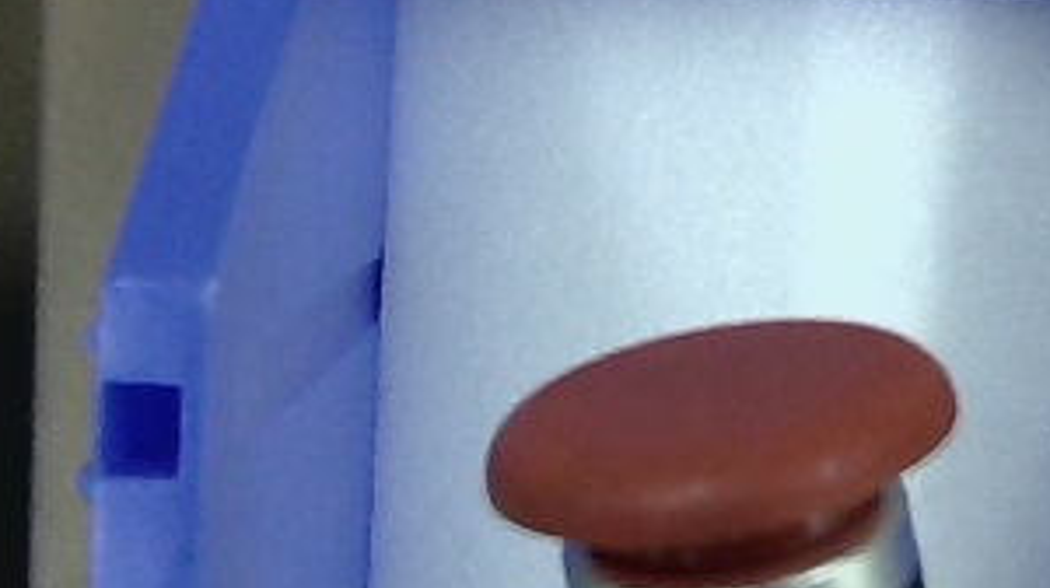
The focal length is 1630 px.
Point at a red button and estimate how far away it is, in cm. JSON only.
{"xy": [733, 446], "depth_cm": 13.6}
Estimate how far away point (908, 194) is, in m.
0.287
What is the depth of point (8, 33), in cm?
30.7
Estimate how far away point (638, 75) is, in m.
0.284
